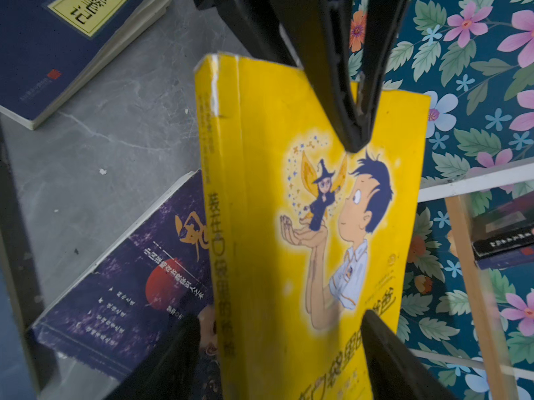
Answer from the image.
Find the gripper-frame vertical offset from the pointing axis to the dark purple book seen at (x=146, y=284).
down: 5.3 cm
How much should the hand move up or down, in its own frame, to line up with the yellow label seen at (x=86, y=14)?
up: 12.6 cm
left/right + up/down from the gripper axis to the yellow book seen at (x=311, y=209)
right: 1.6 cm, then up: 3.7 cm
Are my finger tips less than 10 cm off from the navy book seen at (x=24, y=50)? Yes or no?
no
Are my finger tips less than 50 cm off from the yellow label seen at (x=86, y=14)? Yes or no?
yes
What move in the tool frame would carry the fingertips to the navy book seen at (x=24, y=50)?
left: 17.3 cm, then up: 9.9 cm, then forward: 12.1 cm
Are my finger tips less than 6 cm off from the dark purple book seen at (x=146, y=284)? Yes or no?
no
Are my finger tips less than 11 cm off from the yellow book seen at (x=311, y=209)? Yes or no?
yes
